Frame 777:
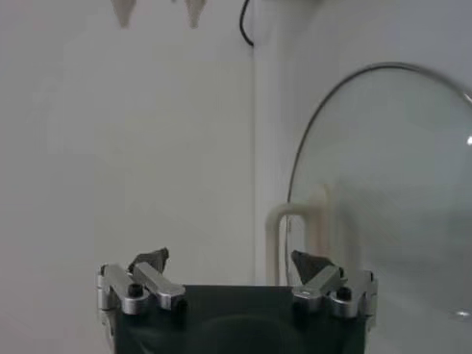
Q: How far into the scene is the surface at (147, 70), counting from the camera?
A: 549 millimeters
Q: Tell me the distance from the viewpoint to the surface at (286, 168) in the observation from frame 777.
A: 401 millimeters
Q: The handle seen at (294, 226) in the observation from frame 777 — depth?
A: 355 millimeters
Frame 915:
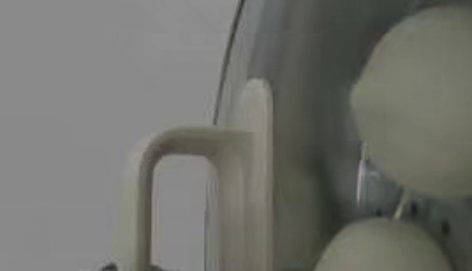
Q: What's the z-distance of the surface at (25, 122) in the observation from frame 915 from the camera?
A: 493 millimeters
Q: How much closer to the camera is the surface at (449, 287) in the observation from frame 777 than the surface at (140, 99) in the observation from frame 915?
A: 352 millimeters
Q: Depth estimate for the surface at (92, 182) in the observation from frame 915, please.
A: 495 millimeters
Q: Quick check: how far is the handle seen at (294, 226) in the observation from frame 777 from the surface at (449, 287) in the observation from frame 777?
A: 191 millimeters
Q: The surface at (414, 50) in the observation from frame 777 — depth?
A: 192 millimeters
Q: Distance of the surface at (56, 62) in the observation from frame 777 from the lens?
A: 531 millimeters
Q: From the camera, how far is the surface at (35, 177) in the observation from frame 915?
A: 485 millimeters
